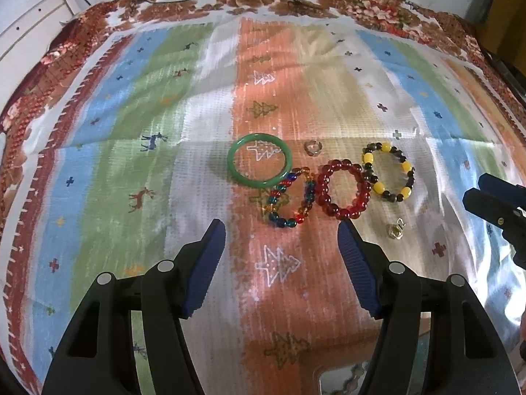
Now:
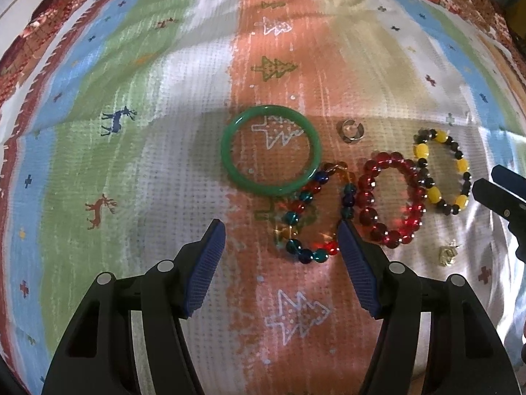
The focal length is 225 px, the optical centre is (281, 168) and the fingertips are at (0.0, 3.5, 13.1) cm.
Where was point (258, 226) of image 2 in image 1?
[251, 205]
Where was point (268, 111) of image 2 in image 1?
[257, 137]
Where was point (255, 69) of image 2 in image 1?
[249, 110]
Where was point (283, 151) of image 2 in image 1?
[267, 161]
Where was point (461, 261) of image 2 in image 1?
[412, 236]
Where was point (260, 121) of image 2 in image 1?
[252, 143]
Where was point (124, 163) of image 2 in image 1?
[161, 168]
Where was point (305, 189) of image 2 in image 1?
[281, 183]
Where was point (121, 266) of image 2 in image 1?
[155, 234]
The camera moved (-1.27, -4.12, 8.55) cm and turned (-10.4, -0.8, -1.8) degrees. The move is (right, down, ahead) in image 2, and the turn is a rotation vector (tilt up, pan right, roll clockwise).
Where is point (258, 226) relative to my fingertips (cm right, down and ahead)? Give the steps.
In image 1: (251, 205)
Lens distortion: small
Corrected for the turn = (251, 205) rotated by (10.4, 0.8, 1.8) degrees = (254, 163)
Disparity in y = 163 - 226 = -63 px
Pixels from centre = 163 - 168 = -5 px
Depth = (focal length * move down - pixels from centre * move ahead) / disparity = (225 * (-4.12) - (-5) * 8.55) / (-63) = (-927 - (-42.75)) / (-63) = -884.25 / (-63) = 14.0 cm
Right of the camera = (x - centre x) * depth / focal length = (258 - 281) * 14.0 / 225 = -1.4 cm
Down from the camera = (y - centre y) * depth / focal length = (226 - 168) * 14.0 / 225 = 3.6 cm
From the fingertips = (right, down, depth) - fingertips = (-1.4, 3.6, 14.0) - (0.0, 3.5, 13.1) = (-1.4, 0.1, 0.9) cm
Is that point where the fingertips would close? maybe
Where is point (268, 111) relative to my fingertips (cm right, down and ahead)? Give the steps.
In image 1: (257, 137)
Lens distortion: too large to triangulate
Depth by eye: about 17.3 cm
Right of the camera = (x - centre x) * depth / focal length = (268 - 281) * 17.3 / 225 = -1.0 cm
Down from the camera = (y - centre y) * depth / focal length = (111 - 168) * 17.3 / 225 = -4.4 cm
From the fingertips = (right, down, depth) - fingertips = (-1.0, -4.4, 17.3) - (0.0, 3.5, 13.1) = (-1.0, -7.9, 4.2) cm
Is that point where the fingertips would close? no
